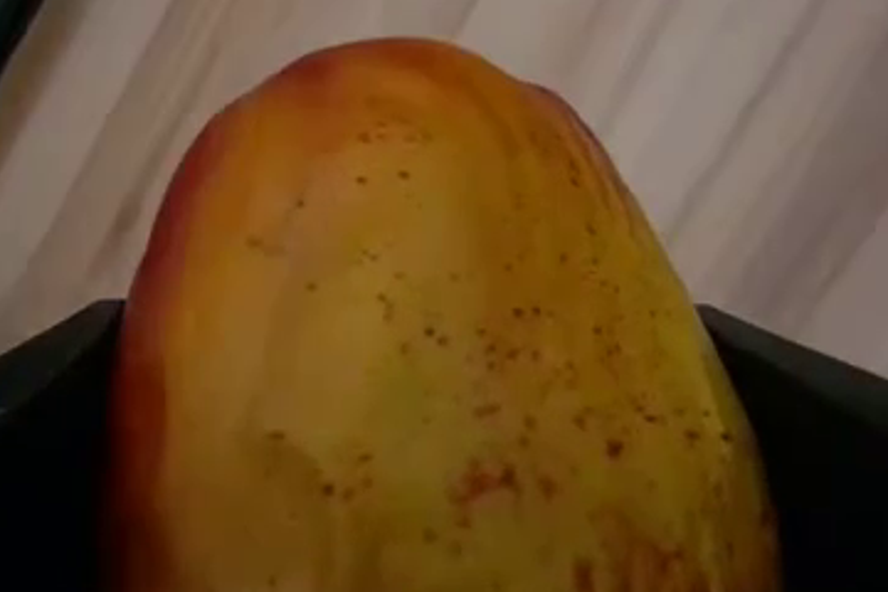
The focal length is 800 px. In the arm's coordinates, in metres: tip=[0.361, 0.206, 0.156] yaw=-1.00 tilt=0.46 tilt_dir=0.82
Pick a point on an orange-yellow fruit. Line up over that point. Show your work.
Orange-yellow fruit: pixel (437, 460)
Where the gripper would land: (422, 349)
Offset right in the image ≈ 0.002 m
Offset up in the image ≈ -0.006 m
Image right, in the arm's axes = (cos(yaw), sin(yaw)) = (cos(-1.00), sin(-1.00)) = (0.540, -0.841)
Image up, in the arm's axes = (-sin(yaw), cos(yaw)) = (0.841, 0.540)
Move = offset right * image right + offset up * image up = 0.002 * (0.540, -0.841) + (-0.006) * (0.841, 0.540) = (-0.004, -0.005) m
Target = tip + move = (0.361, 0.206) + (-0.004, -0.005) = (0.357, 0.201) m
Length of the move = sqrt((-0.004)^2 + (-0.005)^2) = 0.006 m
Lined up before the move (within 0.02 m)? 0.006 < 0.02, so yes
